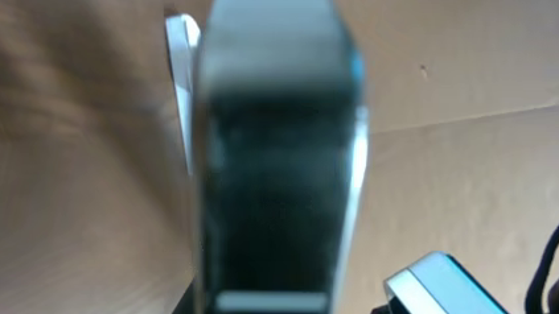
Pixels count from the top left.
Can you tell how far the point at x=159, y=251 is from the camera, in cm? 45.0 cm
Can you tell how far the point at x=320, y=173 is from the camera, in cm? 4.3 cm
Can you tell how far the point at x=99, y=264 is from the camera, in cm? 34.7 cm
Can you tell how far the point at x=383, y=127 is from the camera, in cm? 91.6 cm
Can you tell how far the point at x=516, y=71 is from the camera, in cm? 85.8 cm
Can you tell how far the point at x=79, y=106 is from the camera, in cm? 34.5 cm
